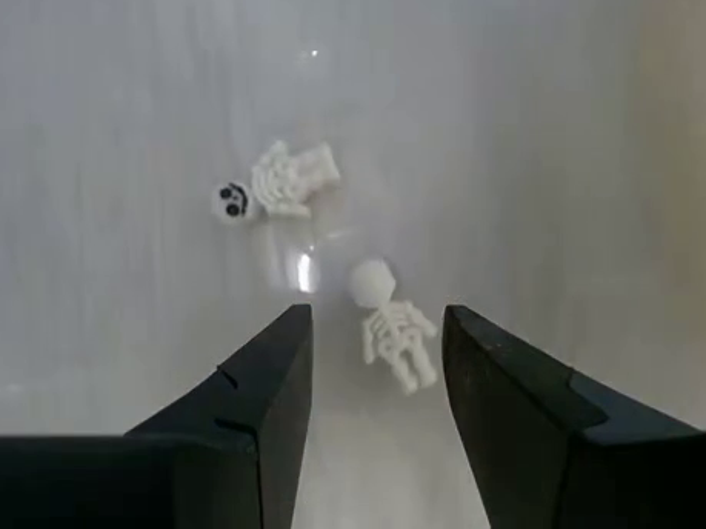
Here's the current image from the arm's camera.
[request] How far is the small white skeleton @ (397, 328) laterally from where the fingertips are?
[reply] 0.005 m to the right to line up with the small white skeleton @ (397, 328).
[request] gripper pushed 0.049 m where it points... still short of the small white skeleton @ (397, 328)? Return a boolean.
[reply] False
